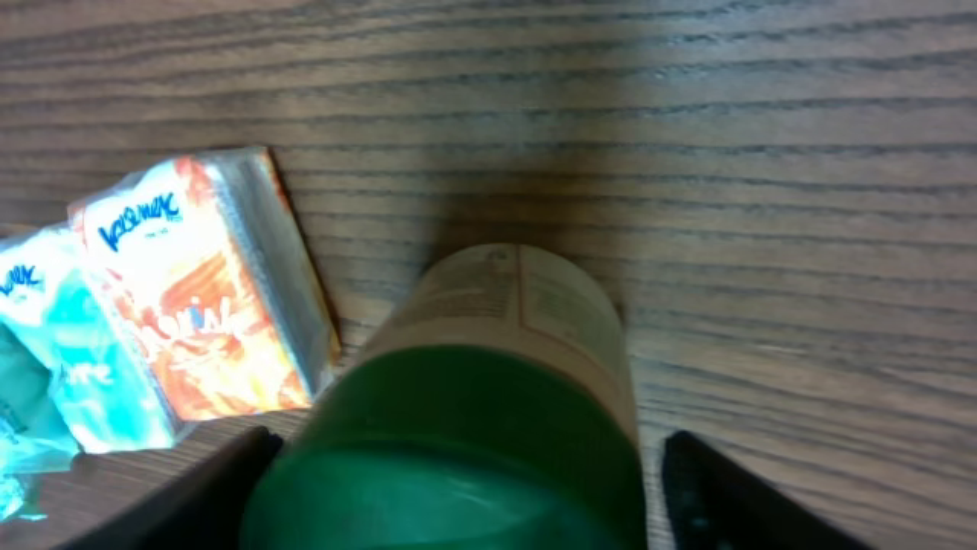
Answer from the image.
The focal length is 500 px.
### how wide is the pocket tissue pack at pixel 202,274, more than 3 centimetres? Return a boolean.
true

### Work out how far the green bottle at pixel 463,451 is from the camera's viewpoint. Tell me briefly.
Close to 6.3 centimetres.

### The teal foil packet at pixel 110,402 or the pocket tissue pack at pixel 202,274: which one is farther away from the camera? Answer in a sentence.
The teal foil packet lies farther out.

